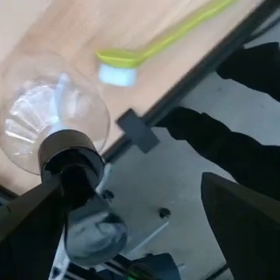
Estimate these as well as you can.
Tell me the distance from the camera to the point at (207, 251). Answer in centimetres.
Answer: 180 centimetres
Can you tell if the point at (194, 201) is more than 90 centimetres away from the camera? Reply YES or NO.
Answer: YES
What's the distance to the point at (179, 218) from the camera position? Answer in centimetres.
Answer: 157 centimetres
Find the depth of the point at (238, 162). Answer in centimetres.
Answer: 83 centimetres
For this image, determine the depth of the point at (174, 75). Answer in centimetres.
Answer: 30 centimetres
What's farther from the viewpoint: the point at (206, 242) or the point at (252, 248)?
Answer: the point at (206, 242)
What's the 3D distance the point at (179, 218) to the point at (174, 75)? Answer in centimetres.
Answer: 140 centimetres
what is distance between the point at (206, 242) and the point at (207, 251)
Answer in centimetres.
Answer: 10 centimetres
